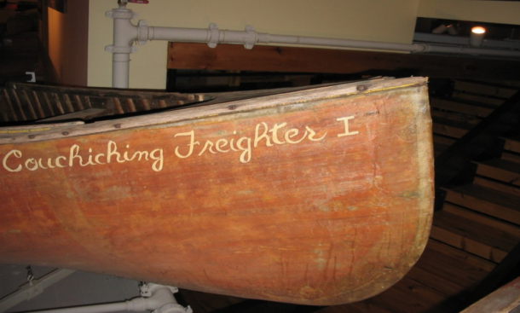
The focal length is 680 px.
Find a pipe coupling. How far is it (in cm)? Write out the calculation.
Location: (121, 14)
Opposite edges: (105, 14), (137, 15)
Size in pixels = sqrt((137 - 105)**2 + (15 - 14)**2) = 32 px
Real size ~ 14.5 cm
Depth = focal length * real size / size in pixels = 680 * 14.5 / 32 = 308.1 cm
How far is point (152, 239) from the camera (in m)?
2.28
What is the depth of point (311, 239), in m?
2.20
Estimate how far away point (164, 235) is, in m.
2.27
